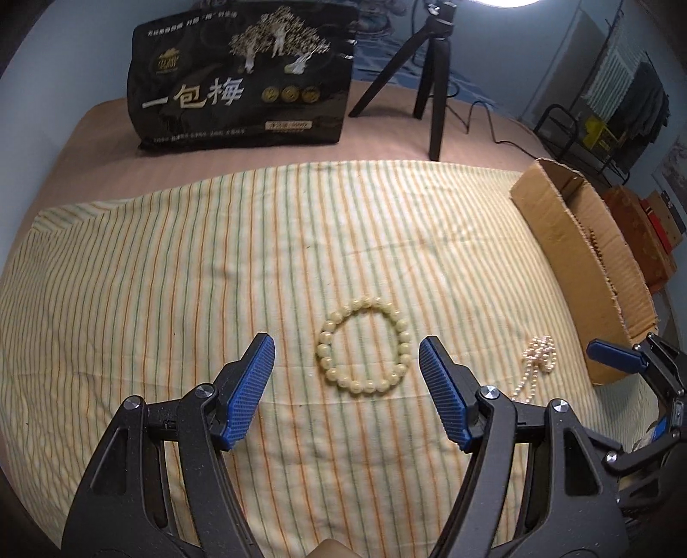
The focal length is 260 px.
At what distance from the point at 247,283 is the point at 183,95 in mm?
208

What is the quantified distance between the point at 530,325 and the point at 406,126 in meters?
0.290

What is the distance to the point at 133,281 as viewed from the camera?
0.142 metres

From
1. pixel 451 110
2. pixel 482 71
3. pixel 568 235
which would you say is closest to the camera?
pixel 568 235

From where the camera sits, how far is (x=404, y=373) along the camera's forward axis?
0.148 meters

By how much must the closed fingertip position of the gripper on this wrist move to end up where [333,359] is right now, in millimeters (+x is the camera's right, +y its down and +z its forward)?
(-6, 17, 17)

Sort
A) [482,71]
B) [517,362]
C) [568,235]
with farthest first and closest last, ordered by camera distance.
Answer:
[482,71] > [568,235] > [517,362]

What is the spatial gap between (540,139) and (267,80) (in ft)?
6.905

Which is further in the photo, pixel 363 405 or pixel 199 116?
pixel 199 116

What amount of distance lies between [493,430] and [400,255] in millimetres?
150

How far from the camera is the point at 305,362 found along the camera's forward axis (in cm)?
14.4

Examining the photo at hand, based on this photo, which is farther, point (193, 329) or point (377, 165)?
point (377, 165)

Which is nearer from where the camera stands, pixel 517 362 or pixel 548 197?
pixel 517 362

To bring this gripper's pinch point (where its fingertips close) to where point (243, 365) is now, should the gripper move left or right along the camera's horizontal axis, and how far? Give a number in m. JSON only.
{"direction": "left", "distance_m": 0.037}

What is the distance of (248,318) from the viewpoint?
0.495 ft

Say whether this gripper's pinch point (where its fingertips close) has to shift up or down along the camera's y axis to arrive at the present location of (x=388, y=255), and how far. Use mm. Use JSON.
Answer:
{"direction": "up", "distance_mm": 46}

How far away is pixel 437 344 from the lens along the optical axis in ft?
0.343

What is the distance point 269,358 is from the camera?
111 millimetres

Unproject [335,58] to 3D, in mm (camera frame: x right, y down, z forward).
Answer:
(-8, -204, 193)

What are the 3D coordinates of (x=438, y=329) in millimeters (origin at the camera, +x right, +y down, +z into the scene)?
(64, 39, 168)

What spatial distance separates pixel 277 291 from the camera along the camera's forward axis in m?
0.163

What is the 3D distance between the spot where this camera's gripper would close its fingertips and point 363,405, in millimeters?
44

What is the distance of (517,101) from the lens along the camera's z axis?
1370mm

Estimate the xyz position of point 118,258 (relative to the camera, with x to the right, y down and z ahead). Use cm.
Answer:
(-17.2, -1.0, 14.7)

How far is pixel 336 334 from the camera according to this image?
0.156 m

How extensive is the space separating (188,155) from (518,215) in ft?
1.214

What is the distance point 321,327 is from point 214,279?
0.253ft
